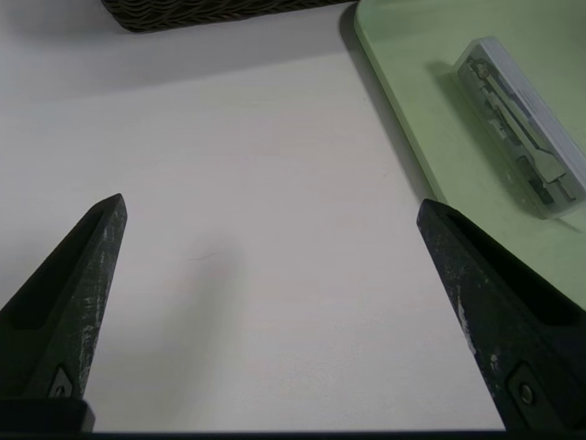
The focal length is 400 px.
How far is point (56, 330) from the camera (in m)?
0.072
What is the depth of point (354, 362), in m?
0.210
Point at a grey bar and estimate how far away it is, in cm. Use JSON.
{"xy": [528, 124], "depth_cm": 23.9}
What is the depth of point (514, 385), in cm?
7.8
